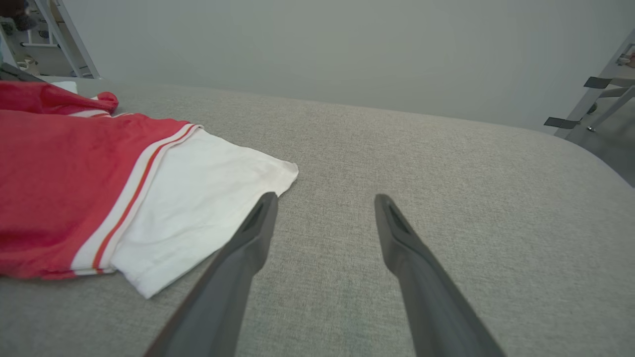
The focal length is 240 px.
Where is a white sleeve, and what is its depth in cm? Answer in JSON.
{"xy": [198, 198], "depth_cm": 18.4}
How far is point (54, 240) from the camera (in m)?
0.138
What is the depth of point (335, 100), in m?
0.581
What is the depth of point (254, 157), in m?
0.224
